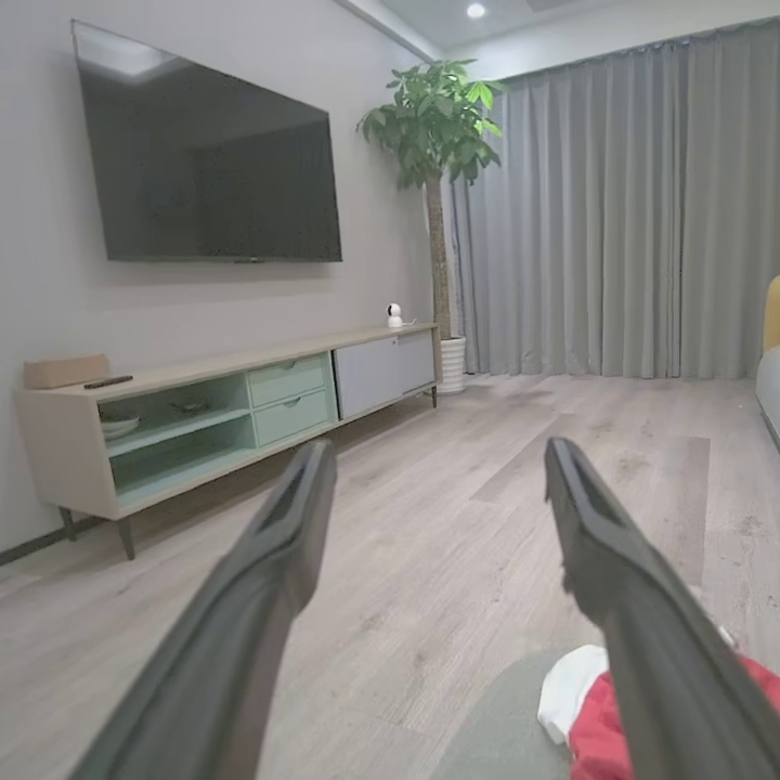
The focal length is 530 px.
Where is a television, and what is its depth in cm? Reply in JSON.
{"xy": [212, 160], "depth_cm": 201.9}
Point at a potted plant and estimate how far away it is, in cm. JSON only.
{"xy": [429, 126], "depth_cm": 298.1}
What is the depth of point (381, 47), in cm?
311.2
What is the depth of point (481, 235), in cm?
396.2
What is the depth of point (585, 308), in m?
3.743
